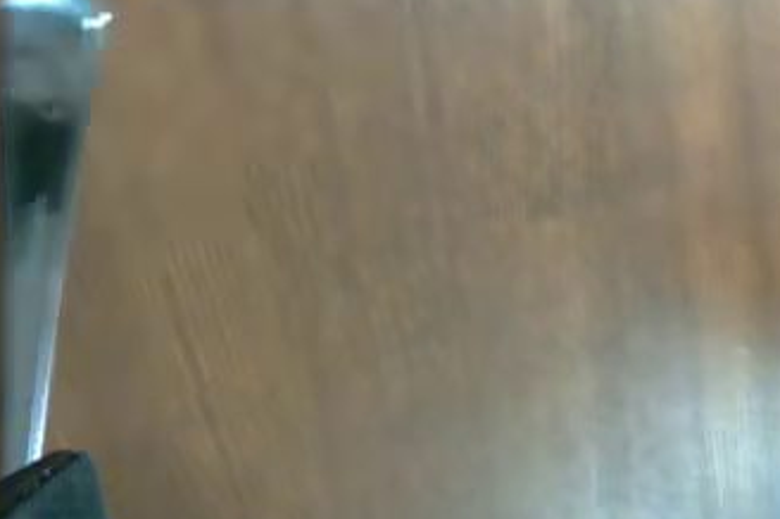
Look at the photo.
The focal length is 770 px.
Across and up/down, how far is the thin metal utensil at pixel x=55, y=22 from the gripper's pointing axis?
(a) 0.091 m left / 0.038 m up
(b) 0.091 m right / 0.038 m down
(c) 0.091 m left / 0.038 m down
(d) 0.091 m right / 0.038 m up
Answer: a
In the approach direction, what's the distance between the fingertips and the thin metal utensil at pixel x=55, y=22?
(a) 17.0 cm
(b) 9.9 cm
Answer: b
